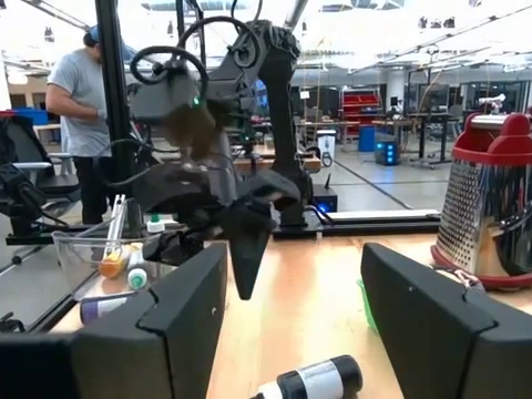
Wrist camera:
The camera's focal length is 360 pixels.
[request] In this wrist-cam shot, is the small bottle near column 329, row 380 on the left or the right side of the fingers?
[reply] right
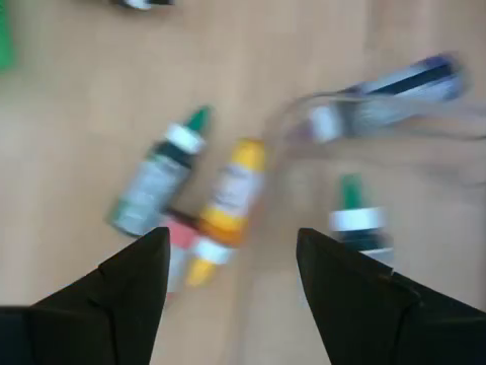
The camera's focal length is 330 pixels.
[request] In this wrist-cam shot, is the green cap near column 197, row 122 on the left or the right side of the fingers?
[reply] left
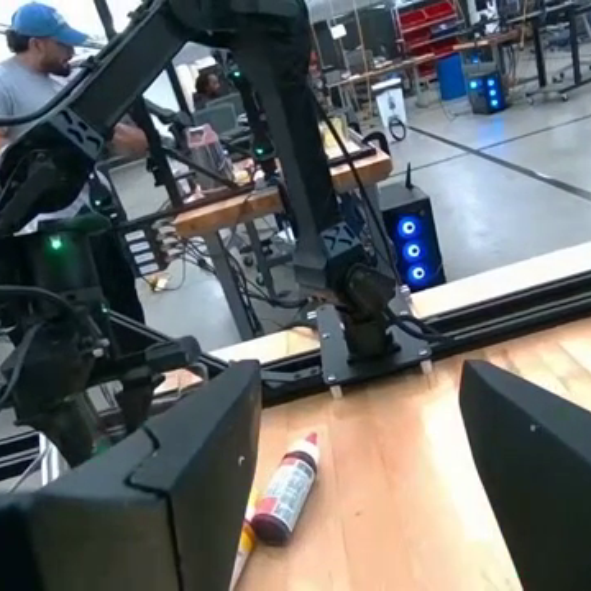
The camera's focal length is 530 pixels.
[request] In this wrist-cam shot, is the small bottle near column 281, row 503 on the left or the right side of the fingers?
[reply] left
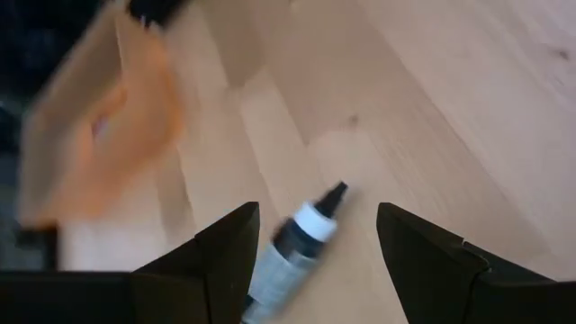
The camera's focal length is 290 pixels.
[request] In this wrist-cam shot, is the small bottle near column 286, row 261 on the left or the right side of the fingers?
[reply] left
